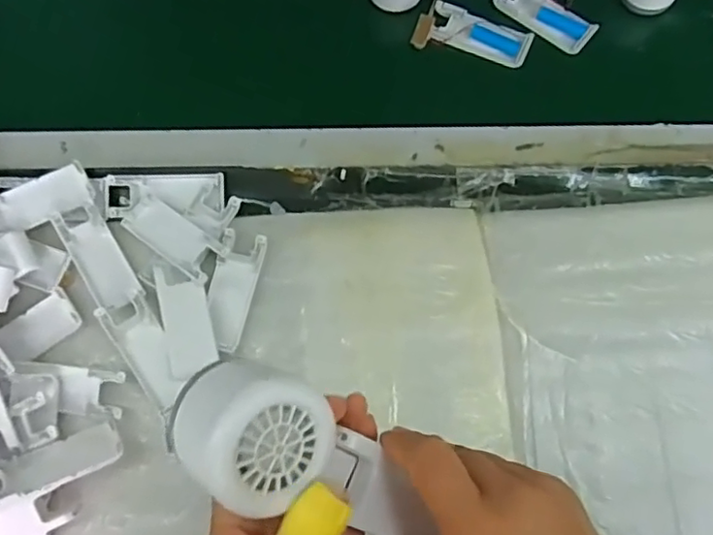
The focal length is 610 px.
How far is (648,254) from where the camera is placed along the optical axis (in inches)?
20.91

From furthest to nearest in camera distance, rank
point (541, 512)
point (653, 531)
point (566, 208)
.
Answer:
point (566, 208) → point (653, 531) → point (541, 512)

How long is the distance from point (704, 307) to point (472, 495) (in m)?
0.375

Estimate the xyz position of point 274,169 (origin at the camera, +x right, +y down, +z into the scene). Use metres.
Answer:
(-0.077, -0.092, 0.571)

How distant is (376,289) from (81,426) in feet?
0.890

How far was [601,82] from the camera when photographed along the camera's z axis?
63.9 centimetres

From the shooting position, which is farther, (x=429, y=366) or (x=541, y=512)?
(x=429, y=366)

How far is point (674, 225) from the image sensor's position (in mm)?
538

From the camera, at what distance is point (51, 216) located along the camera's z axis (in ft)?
1.818

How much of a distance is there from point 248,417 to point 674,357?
417 mm

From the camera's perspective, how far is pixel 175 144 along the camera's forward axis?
592 mm

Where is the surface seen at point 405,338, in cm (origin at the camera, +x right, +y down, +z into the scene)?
(4.3, 6.1, 52.1)

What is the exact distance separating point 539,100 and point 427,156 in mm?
183

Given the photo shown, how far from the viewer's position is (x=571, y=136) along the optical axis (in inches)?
22.76

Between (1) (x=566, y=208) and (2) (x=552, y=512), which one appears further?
(1) (x=566, y=208)

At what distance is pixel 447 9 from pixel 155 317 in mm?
413

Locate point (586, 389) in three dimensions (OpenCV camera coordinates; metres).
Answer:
(0.196, 0.104, 0.507)

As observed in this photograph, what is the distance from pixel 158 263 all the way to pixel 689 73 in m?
0.551

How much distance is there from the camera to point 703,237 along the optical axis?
529 millimetres

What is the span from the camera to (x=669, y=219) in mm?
541

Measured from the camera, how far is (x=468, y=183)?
1.853ft

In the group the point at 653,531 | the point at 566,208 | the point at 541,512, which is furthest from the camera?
the point at 566,208

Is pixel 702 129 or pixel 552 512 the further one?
pixel 702 129
